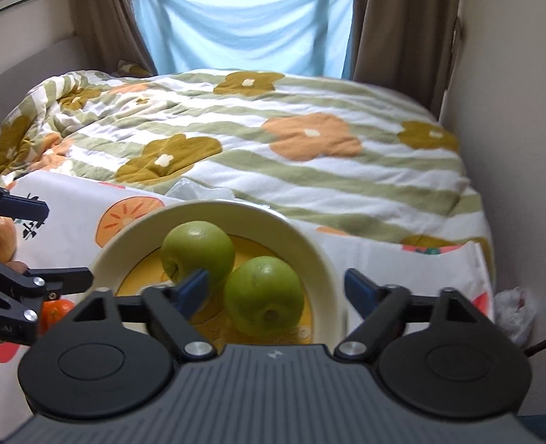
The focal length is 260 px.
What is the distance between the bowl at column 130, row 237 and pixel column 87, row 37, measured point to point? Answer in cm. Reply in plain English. Roughly 185 centimeters.
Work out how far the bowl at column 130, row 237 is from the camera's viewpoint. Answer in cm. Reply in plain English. Depth: 21 centimeters.
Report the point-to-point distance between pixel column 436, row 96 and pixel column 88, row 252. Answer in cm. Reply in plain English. Just about 140 centimeters.
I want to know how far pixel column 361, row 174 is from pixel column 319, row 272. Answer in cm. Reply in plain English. 48 centimeters or so.
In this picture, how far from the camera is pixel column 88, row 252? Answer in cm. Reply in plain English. Roughly 23 centimeters from the viewpoint.
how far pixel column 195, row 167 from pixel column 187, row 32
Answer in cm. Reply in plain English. ~121 centimeters
